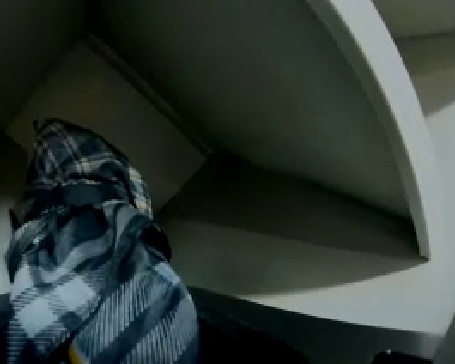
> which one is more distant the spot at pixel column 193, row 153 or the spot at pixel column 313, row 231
The spot at pixel column 193, row 153
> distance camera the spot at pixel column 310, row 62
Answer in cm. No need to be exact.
11 cm
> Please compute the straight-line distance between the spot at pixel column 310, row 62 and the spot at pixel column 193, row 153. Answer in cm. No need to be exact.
37 cm
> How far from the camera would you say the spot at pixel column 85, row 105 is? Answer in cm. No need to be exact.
35 cm
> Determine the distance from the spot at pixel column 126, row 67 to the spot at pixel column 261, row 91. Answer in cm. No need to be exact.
27 cm
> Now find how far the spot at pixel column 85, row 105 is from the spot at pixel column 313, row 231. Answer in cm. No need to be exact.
35 cm
